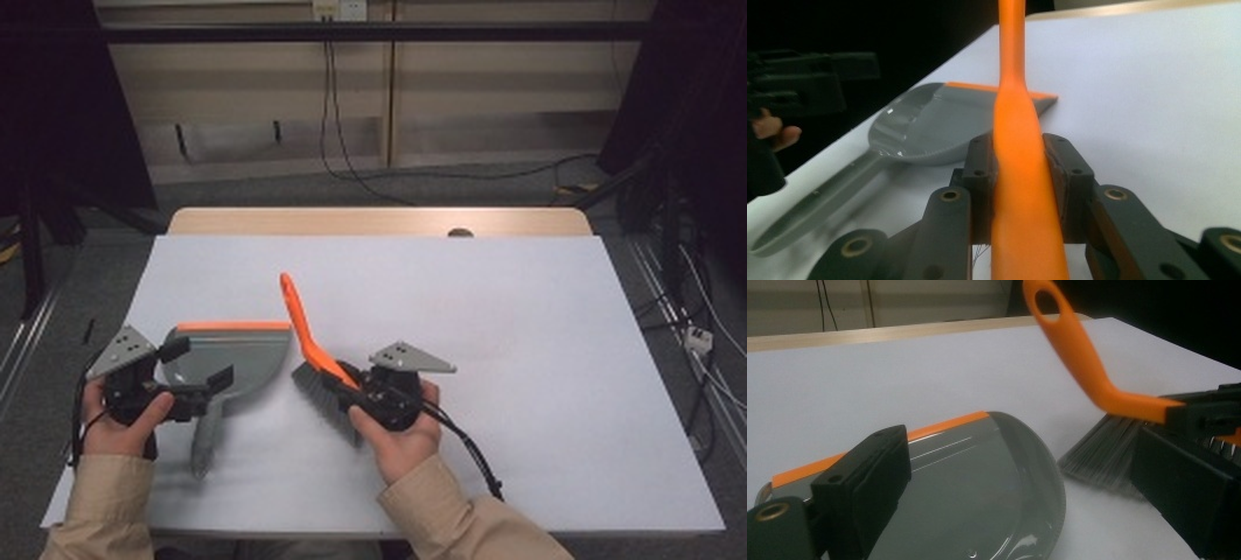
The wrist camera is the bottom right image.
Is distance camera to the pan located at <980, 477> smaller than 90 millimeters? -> Nope
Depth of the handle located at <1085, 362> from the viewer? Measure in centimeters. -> 18.0 centimeters
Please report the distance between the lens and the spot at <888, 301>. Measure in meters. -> 1.334 meters
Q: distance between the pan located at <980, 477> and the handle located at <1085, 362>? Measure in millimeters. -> 117 millimeters
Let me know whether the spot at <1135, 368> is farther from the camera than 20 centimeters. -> Yep
